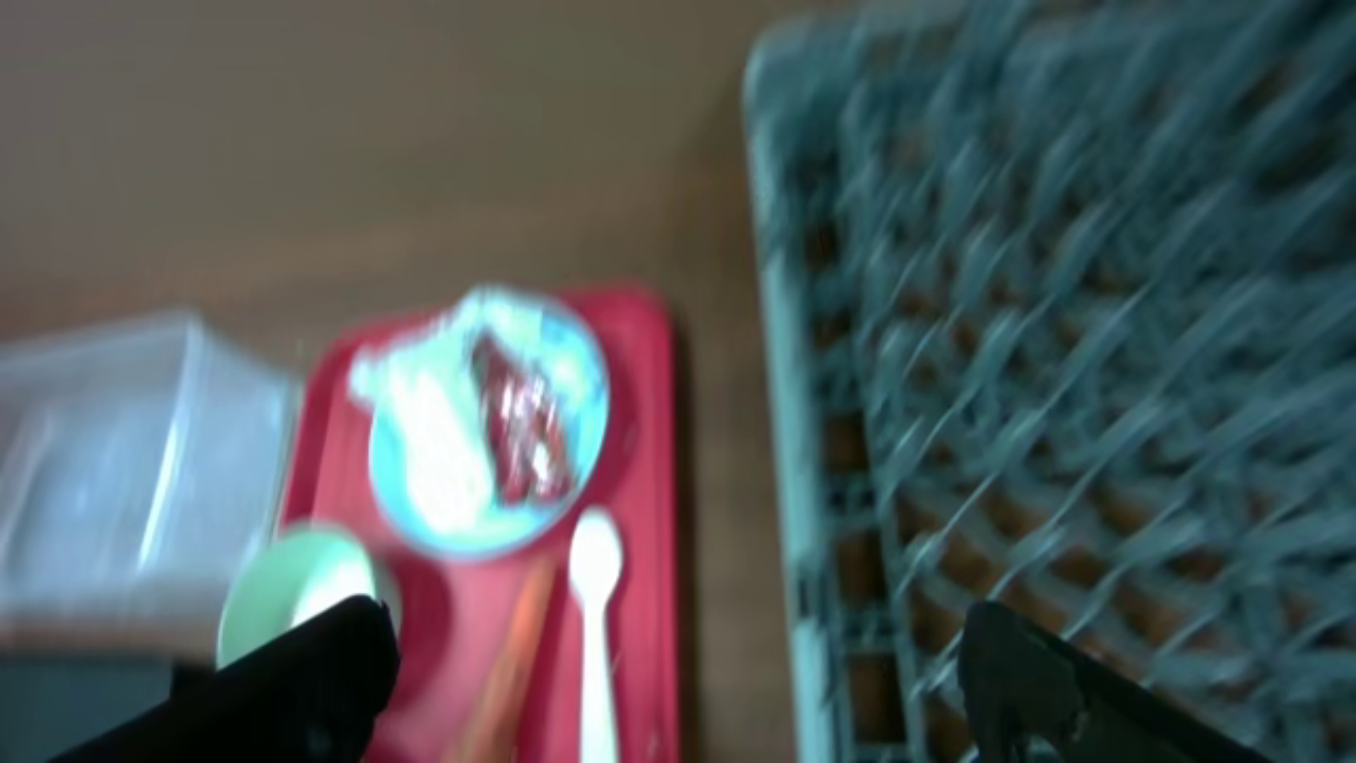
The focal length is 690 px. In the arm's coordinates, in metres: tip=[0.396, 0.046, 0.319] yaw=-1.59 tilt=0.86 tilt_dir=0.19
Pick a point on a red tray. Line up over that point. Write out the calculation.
Red tray: pixel (458, 596)
Going straight down, the gripper lands at: (796, 662)
Offset right in the image: about -0.228 m
Offset up in the image: about 0.042 m
Image right, in the arm's axes = (cos(yaw), sin(yaw)) = (cos(-1.59), sin(-1.59)) = (-0.019, -1.000)
Image up, in the arm's axes = (-sin(yaw), cos(yaw)) = (1.000, -0.019)
Move = offset right * image right + offset up * image up = -0.228 * (-0.019, -1.000) + 0.042 * (1.000, -0.019) = (0.046, 0.227) m
New position = tip + move = (0.396, 0.046) + (0.046, 0.227) = (0.442, 0.273) m
Distance to move = sqrt(0.046^2 + 0.227^2) = 0.232 m
Lined up to begin with (within 0.02 m)? 0.232 >= 0.02, so no
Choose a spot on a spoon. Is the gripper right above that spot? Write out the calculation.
Spoon: pixel (596, 547)
Going straight down, the gripper lands at: (796, 662)
Offset right in the image: about -0.127 m
Offset up in the image: about 0.069 m
Image right, in the arm's axes = (cos(yaw), sin(yaw)) = (cos(-1.59), sin(-1.59)) = (-0.019, -1.000)
Image up, in the arm's axes = (-sin(yaw), cos(yaw)) = (1.000, -0.019)
Move = offset right * image right + offset up * image up = -0.127 * (-0.019, -1.000) + 0.069 * (1.000, -0.019) = (0.071, 0.126) m
New position = tip + move = (0.396, 0.046) + (0.071, 0.126) = (0.467, 0.172) m
Distance to move = sqrt(0.071^2 + 0.126^2) = 0.145 m
Lined up (within 0.02 m)? 0.145 >= 0.02, so no
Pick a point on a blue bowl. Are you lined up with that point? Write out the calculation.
Blue bowl: pixel (511, 526)
Going straight down, the gripper lands at: (796, 662)
Offset right in the image: about -0.189 m
Offset up in the image: about 0.085 m
Image right, in the arm's axes = (cos(yaw), sin(yaw)) = (cos(-1.59), sin(-1.59)) = (-0.019, -1.000)
Image up, in the arm's axes = (-sin(yaw), cos(yaw)) = (1.000, -0.019)
Move = offset right * image right + offset up * image up = -0.189 * (-0.019, -1.000) + 0.085 * (1.000, -0.019) = (0.089, 0.187) m
New position = tip + move = (0.396, 0.046) + (0.089, 0.187) = (0.485, 0.233) m
Distance to move = sqrt(0.089^2 + 0.187^2) = 0.207 m
Lined up (within 0.02 m)? 0.207 >= 0.02, so no
